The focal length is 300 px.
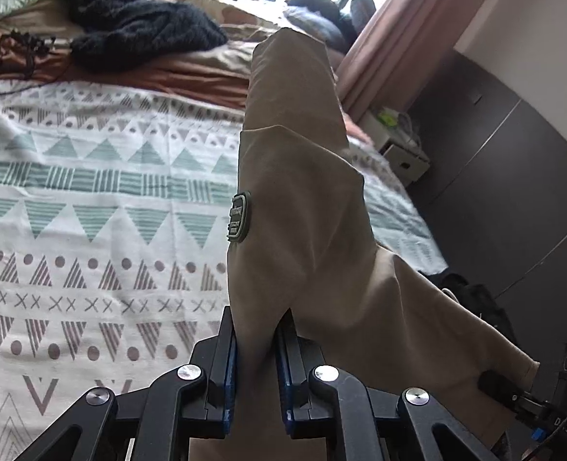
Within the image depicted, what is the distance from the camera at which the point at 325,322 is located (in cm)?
12.0

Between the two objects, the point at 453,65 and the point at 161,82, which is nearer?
the point at 161,82

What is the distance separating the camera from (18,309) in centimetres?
22.1

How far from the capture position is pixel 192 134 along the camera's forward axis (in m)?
0.600

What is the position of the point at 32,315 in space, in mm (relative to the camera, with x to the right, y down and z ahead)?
(-270, 92, 228)

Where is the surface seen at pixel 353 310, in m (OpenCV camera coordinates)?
(0.033, 0.036, 0.130)

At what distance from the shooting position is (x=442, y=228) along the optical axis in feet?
5.217

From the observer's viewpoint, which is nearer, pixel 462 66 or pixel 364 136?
pixel 364 136

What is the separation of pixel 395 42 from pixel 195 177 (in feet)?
4.759

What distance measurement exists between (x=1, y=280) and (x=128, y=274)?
0.169m

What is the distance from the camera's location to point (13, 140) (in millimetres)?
341

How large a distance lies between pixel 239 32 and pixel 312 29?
22.57 inches

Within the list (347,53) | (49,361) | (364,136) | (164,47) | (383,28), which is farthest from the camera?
(347,53)

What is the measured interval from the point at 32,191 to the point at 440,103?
2068mm

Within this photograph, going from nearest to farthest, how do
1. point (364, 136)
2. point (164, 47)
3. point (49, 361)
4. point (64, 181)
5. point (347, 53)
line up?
point (49, 361), point (64, 181), point (164, 47), point (364, 136), point (347, 53)

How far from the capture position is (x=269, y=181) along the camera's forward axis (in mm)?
109

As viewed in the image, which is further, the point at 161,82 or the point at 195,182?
the point at 161,82

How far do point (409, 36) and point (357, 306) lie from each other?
1.744m

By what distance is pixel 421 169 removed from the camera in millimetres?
1669

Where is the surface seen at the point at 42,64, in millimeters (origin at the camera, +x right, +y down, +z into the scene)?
(-590, -430, 472)

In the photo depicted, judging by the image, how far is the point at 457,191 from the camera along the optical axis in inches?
60.04

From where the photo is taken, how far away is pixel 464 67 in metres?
1.472

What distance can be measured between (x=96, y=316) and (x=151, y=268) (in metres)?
0.098
